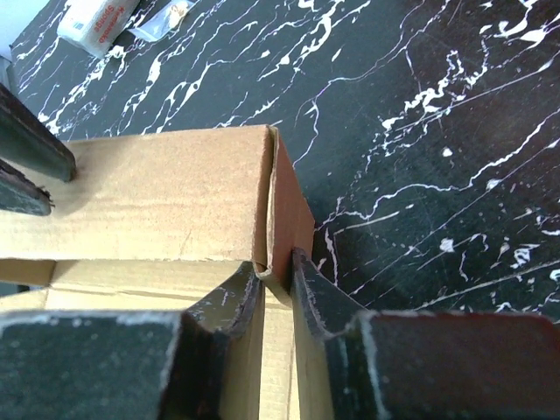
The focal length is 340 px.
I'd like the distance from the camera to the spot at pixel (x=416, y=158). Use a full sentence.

Seen from the camera, the spot at pixel (x=416, y=158) lies at a depth of 181 millimetres.

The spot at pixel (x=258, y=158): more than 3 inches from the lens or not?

yes

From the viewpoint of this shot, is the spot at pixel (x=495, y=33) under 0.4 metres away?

yes

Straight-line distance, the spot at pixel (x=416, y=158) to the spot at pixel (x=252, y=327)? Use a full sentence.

A straight line from the spot at pixel (x=416, y=158) to the spot at pixel (x=252, y=327) would be 140 millimetres long.

